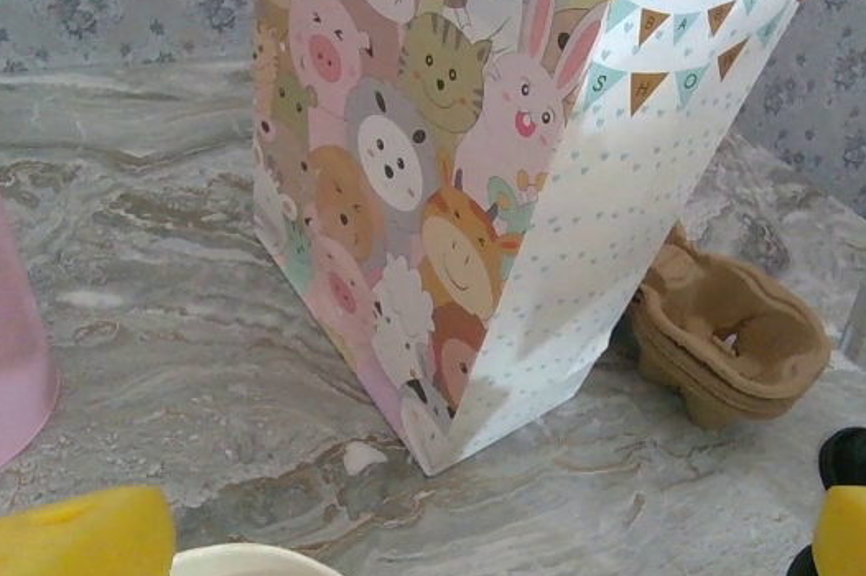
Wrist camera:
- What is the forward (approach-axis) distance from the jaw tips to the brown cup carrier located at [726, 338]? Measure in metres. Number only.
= 0.308
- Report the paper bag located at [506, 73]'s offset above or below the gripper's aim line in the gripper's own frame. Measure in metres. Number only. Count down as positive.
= -0.042
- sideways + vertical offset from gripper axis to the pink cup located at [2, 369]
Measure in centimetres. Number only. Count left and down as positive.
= +20.1, +7.4
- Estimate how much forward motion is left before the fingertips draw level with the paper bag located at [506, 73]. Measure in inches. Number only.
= 6.1
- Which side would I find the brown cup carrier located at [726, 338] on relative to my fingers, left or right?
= right
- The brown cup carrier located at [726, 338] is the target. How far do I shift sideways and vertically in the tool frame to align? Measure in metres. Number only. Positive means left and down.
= -0.159, +0.150
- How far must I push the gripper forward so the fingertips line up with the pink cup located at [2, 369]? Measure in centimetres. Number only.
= 15.0
